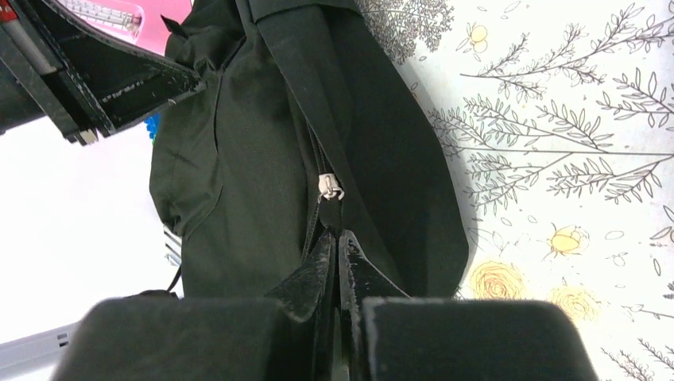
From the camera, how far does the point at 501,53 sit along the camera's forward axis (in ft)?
0.665

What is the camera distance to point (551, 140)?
0.191 m

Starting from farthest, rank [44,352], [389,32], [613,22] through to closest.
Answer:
[44,352]
[389,32]
[613,22]

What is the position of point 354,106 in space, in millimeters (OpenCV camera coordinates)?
(8, -53, 207)

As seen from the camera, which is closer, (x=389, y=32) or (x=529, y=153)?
(x=529, y=153)

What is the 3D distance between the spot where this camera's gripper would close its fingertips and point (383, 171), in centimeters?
6.8

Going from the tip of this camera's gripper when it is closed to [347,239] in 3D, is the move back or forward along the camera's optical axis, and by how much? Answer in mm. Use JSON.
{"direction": "back", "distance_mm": 23}

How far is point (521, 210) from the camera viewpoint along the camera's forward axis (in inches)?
8.23

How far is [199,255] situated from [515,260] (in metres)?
0.284

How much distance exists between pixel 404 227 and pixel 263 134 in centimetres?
10.9

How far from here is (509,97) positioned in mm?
203

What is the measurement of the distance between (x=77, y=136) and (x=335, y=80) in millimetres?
165

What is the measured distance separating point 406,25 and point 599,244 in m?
0.186

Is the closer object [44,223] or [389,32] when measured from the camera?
[389,32]

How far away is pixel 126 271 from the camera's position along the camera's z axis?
0.728 m

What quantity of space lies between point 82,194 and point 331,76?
0.658 m

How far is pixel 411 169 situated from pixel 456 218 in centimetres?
4.3

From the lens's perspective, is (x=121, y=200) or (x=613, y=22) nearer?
(x=613, y=22)

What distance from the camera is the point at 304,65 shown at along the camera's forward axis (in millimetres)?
198

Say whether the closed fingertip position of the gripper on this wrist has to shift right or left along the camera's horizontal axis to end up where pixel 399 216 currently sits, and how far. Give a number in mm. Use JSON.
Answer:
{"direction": "right", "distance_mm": 36}

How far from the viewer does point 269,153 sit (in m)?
0.227

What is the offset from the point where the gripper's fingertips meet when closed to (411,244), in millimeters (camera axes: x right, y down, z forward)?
(43, 11, 56)

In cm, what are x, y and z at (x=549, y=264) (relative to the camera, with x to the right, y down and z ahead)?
(12.4, 4.2, 20.2)

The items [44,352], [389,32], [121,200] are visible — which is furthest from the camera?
[121,200]

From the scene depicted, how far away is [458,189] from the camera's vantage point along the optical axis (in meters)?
0.237

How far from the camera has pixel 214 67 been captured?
26.7 centimetres

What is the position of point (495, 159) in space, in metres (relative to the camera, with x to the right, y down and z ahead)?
(0.098, -0.022, 0.215)
